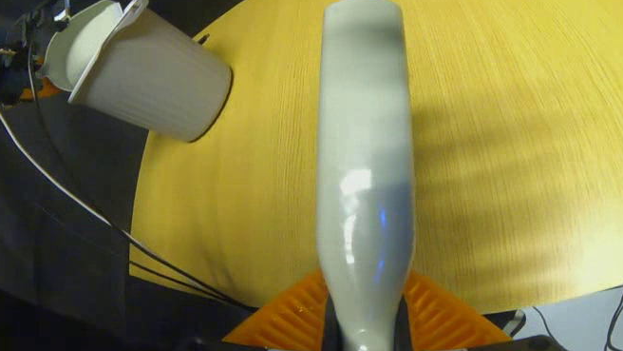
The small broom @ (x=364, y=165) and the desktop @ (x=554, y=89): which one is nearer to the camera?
small broom
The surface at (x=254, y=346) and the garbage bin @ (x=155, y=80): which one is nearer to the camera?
surface at (x=254, y=346)
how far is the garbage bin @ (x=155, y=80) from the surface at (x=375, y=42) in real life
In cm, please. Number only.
40.9
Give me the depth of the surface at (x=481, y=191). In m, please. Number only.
0.220
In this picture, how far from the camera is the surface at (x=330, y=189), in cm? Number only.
10.5
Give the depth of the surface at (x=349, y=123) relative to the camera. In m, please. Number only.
0.103
